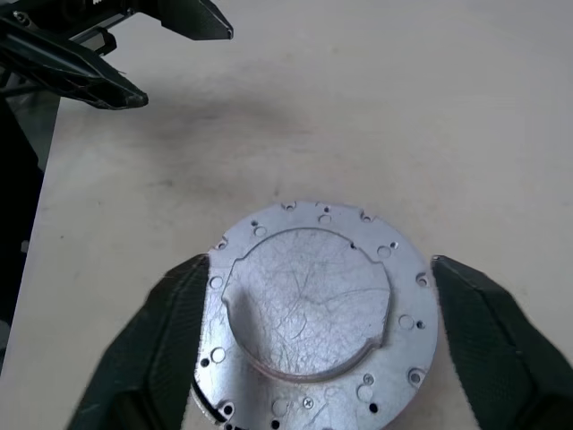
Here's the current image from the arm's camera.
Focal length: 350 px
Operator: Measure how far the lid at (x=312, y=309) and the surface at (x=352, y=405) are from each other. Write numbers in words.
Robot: three centimetres
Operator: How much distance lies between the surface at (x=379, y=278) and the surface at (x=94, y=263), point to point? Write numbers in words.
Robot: fifteen centimetres
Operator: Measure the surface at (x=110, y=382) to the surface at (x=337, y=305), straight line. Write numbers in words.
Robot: seven centimetres
